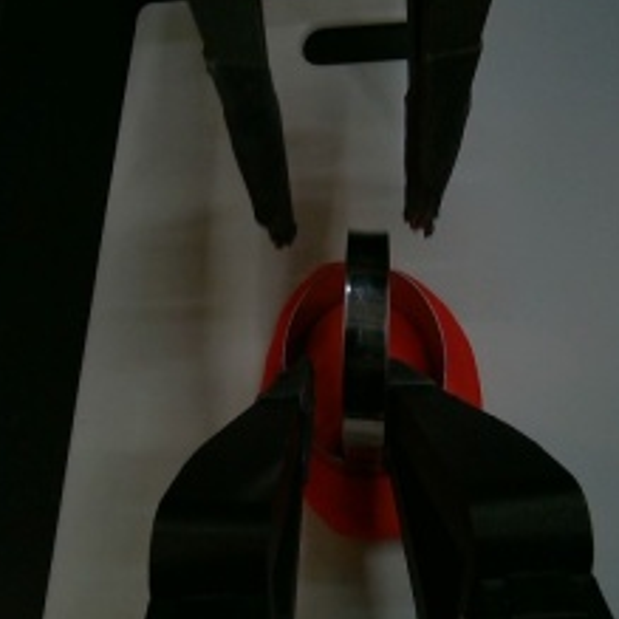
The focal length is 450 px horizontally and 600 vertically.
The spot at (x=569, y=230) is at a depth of two hundred eight millimetres.
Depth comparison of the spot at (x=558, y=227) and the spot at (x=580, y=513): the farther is the spot at (x=558, y=227).
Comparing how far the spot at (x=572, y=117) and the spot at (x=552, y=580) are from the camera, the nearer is the spot at (x=552, y=580).
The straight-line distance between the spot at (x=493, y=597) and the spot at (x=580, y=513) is eighteen millimetres.
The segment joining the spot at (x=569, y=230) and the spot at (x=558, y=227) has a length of five millimetres.
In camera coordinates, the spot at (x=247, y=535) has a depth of seventy millimetres.
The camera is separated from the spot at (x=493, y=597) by sixty-eight millimetres.
